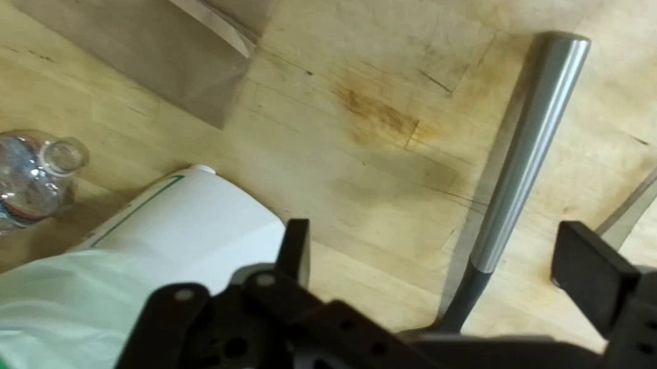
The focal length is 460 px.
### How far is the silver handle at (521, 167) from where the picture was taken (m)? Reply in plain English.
Along the camera's viewing axis, the silver handle at (521, 167) is 0.266 meters out.

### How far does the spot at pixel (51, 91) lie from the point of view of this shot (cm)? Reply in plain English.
In camera coordinates, the spot at pixel (51, 91) has a depth of 37.0 centimeters.

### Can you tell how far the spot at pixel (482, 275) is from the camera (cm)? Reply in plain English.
The spot at pixel (482, 275) has a depth from the camera of 31.6 centimeters.

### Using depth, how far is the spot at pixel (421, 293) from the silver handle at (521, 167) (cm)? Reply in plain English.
The 3D distance between the spot at pixel (421, 293) and the silver handle at (521, 167) comes to 16.1 centimeters.

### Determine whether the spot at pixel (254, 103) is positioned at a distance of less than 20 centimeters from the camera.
No

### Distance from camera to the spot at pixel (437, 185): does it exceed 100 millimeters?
Yes

